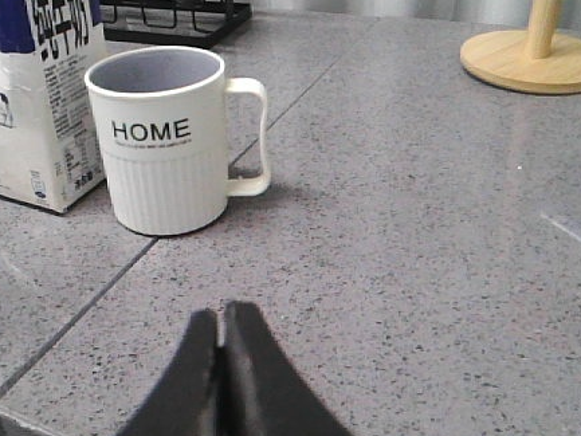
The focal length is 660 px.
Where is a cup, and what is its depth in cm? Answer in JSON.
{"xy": [157, 98], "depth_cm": 35.5}
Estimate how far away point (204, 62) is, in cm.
40.5
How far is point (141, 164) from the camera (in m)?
0.378
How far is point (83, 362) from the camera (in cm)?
31.8
